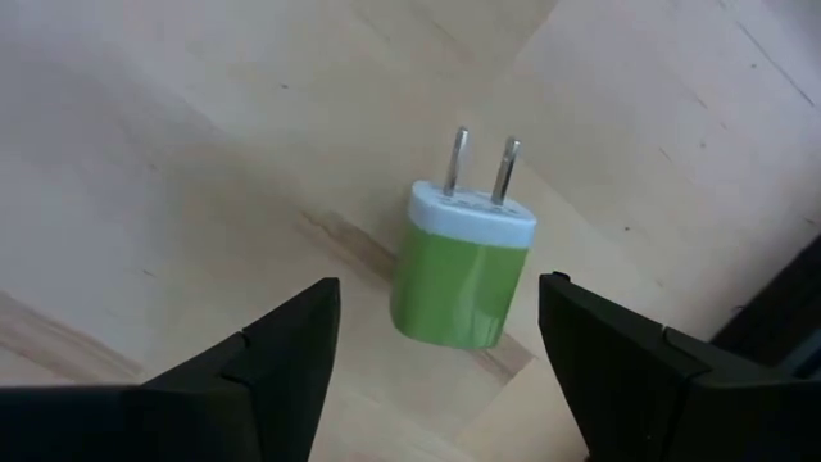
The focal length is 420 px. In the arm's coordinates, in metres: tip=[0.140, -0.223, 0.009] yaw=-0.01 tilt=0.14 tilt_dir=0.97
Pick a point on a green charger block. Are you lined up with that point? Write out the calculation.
Green charger block: at (465, 272)
Going straight down, the gripper lands at: (449, 299)
Error right in the picture ≈ 0.004 m
Error up in the picture ≈ 0.008 m
Picture right, in the arm's axes = (cos(yaw), sin(yaw)) = (cos(-0.01), sin(-0.01)) = (1.000, -0.010)
Picture up, in the arm's axes = (-sin(yaw), cos(yaw)) = (0.010, 1.000)
Move = error right × picture right + error up × picture up = 0.004 × (1.000, -0.010) + 0.008 × (0.010, 1.000) = (0.004, 0.008) m
Target = tip + move = (0.140, -0.223) + (0.004, 0.008) = (0.144, -0.215) m
Length of the move = √(0.004² + 0.008²) = 0.009 m
Lined up (within 0.02 m)? 0.009 < 0.02, so yes
